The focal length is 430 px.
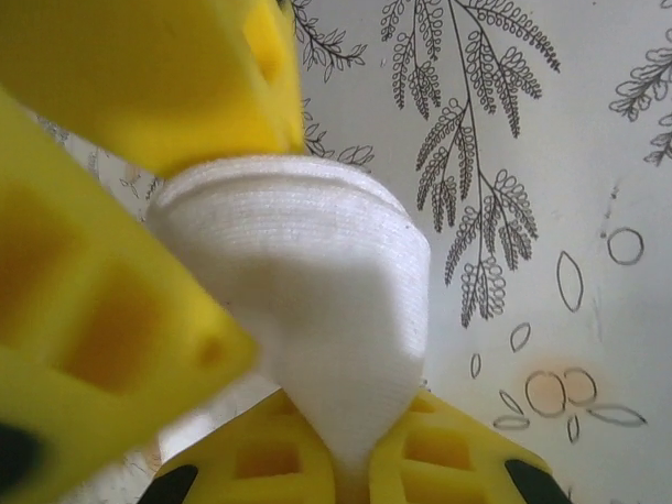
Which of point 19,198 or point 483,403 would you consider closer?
point 19,198

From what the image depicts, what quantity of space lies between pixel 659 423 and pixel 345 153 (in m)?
0.090

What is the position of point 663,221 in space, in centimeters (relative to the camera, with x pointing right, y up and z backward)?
(5.6, 0.5, -7.2)

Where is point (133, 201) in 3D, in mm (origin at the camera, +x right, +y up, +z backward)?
(-91, 23, -195)

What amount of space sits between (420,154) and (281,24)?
0.043 metres

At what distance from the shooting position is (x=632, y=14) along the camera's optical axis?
75 millimetres

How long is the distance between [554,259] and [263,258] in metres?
0.056

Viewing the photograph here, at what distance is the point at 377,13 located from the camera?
0.359 ft

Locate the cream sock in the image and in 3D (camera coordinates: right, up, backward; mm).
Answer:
(307,269), at (-4, -3, -68)

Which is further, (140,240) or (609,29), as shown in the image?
(609,29)

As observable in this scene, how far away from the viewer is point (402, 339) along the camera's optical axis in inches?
2.97

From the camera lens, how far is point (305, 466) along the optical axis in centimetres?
6.3

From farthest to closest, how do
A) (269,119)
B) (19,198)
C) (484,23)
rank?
(484,23), (269,119), (19,198)

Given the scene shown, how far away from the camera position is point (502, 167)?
0.090 metres

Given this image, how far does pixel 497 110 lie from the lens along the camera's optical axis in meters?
0.090

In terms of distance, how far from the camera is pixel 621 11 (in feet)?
0.248

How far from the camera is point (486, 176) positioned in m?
0.092
